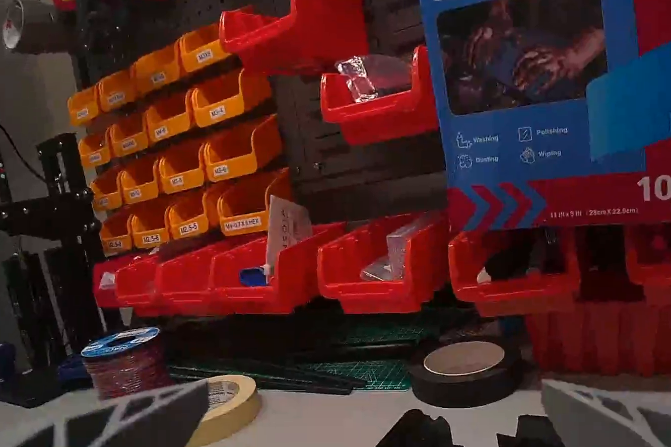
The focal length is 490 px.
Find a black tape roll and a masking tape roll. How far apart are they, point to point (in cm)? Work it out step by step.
Black tape roll: at (462, 373), depth ≈ 44.7 cm
Masking tape roll: at (224, 407), depth ≈ 46.5 cm
Offset across the image ≈ 22.9 cm
Depth offset = 46.5 - 44.7 = 1.8 cm
Total distance = sqrt(offset across the image^2 + depth offset^2) = sqrt(22.9^2 + 1.8^2) = 23.0 cm
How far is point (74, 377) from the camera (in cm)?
65.5
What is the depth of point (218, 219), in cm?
67.8
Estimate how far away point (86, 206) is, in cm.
73.2
